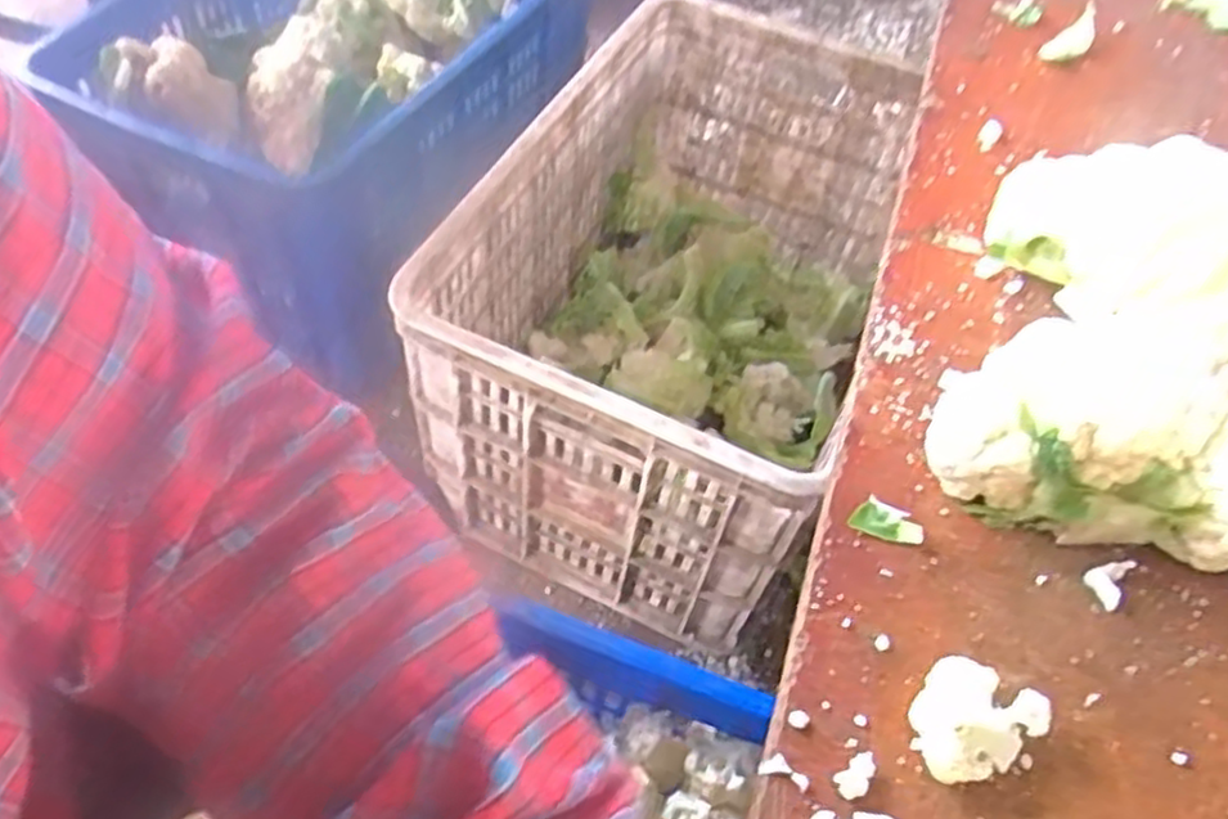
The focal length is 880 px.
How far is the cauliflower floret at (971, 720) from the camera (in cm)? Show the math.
Edge pixels: (908, 720), (1051, 720)
Real size ≈ 6.5 cm
Size in pixels = 1051 - 908 = 143 px
Distance = focal length · real size / size in pixels = 880 · 6.5 / 143 = 40.0 cm
